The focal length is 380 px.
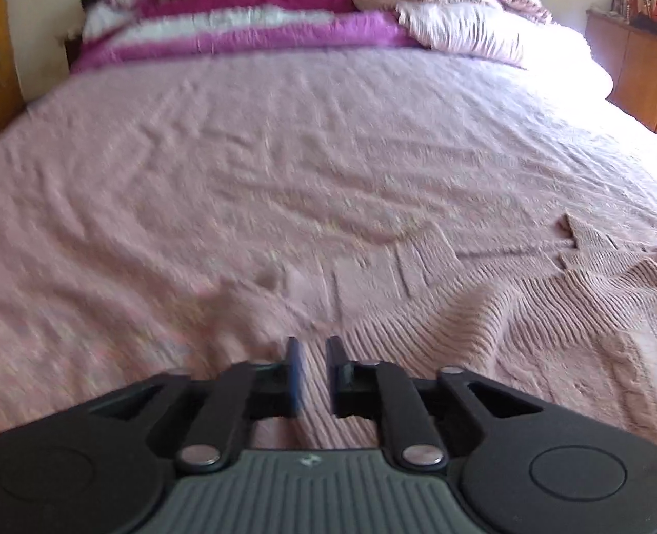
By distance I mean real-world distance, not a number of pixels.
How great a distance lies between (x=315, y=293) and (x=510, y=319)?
0.413 ft

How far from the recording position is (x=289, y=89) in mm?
607

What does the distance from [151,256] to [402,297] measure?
7.25 inches

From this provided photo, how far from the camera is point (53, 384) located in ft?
0.59

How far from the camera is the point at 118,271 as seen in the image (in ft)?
0.82

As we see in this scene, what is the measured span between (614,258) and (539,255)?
0.306ft

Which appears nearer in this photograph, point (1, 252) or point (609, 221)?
point (1, 252)

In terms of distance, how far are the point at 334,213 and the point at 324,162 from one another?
0.10 metres

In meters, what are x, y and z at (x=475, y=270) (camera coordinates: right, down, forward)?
(0.110, 0.003, 0.270)

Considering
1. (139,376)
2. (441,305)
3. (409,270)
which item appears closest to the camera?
(139,376)

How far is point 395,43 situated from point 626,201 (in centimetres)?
78.3

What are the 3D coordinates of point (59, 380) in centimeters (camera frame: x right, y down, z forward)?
(-16.3, 7.1, 18.3)

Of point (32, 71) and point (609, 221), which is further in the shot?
point (32, 71)

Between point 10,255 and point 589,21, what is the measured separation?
2737mm

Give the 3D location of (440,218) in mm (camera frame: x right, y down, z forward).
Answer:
(98, -42, 321)

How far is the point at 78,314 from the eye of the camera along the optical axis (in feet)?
0.73

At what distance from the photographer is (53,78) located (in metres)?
1.57

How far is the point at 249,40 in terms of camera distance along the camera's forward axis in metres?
0.87

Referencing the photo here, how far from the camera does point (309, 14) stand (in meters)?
1.06

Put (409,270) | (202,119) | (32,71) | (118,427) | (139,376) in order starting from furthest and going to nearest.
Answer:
(32,71)
(202,119)
(409,270)
(139,376)
(118,427)

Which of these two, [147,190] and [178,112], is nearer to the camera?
[147,190]

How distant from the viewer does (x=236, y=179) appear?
364 mm

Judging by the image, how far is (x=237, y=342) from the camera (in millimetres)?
199
